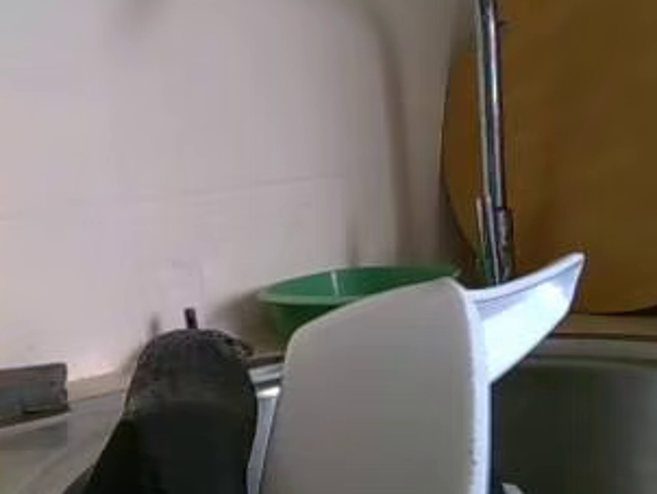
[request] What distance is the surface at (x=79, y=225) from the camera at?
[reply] The surface at (x=79, y=225) sits about 0.563 m away.
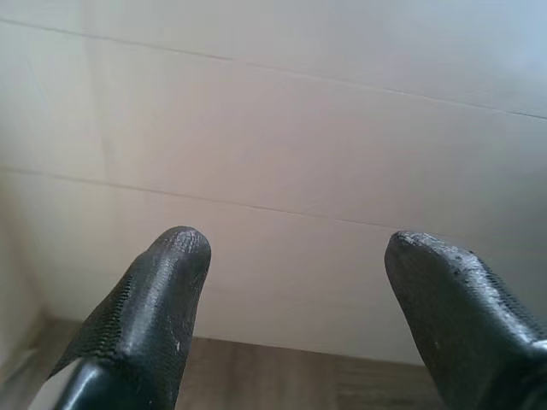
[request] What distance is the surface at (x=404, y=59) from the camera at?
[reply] The surface at (x=404, y=59) sits about 0.450 m away.
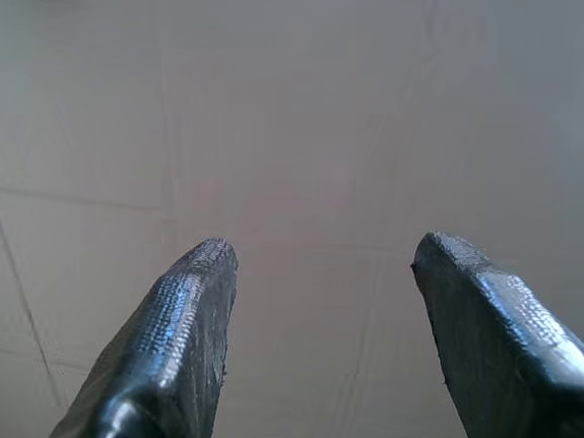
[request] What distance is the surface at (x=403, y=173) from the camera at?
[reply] The surface at (x=403, y=173) sits about 0.349 m away.
